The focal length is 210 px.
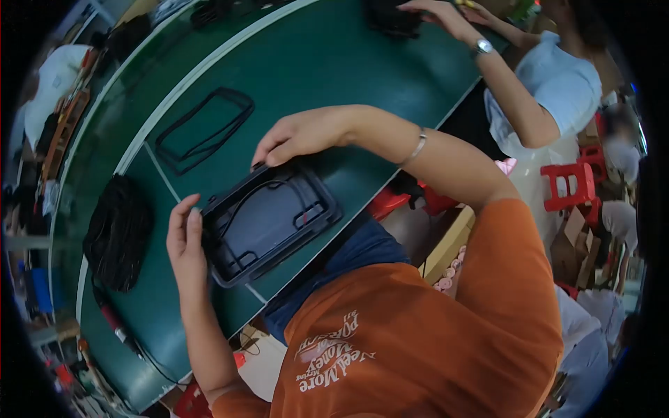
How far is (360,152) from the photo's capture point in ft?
1.003

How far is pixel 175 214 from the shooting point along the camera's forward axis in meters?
0.227

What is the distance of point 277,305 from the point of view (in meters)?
0.472

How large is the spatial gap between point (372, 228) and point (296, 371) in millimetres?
363

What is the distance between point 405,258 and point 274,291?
0.336 metres

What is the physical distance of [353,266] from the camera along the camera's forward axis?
1.511ft

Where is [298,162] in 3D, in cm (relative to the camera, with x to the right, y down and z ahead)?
(-3.7, -6.0, 26.6)

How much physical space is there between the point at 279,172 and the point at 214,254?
5.71 inches

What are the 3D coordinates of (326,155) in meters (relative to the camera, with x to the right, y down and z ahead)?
(-0.001, -0.077, 0.299)

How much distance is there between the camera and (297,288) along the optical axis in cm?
47.5

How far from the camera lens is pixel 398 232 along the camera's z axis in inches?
40.58

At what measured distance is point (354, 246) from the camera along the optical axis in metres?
0.468

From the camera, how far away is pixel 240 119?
30.2cm

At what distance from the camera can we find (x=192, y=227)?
0.744ft

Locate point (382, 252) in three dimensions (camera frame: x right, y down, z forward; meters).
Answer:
(0.126, 0.099, 0.471)
